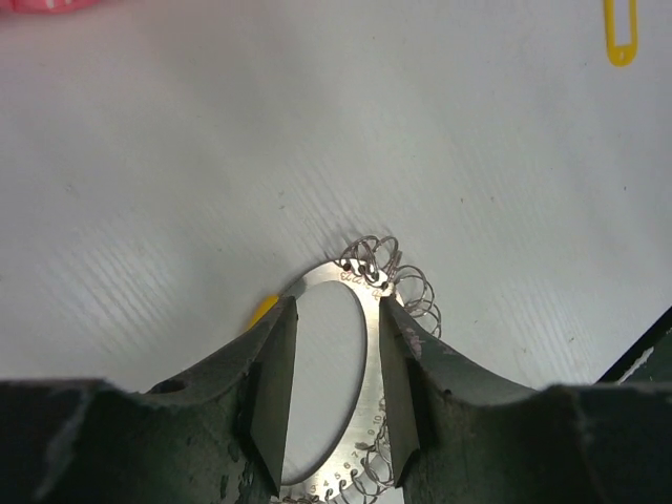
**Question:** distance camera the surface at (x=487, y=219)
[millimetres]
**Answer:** 231 millimetres

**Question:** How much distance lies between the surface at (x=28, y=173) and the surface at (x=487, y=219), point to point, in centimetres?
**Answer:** 21.6 centimetres

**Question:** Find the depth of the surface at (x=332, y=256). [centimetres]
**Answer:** 20.2 centimetres

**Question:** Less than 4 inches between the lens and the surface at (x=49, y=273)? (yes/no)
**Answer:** No

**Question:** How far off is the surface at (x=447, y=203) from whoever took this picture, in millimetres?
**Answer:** 221 millimetres

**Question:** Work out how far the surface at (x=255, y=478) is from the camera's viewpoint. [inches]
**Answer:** 3.0 inches

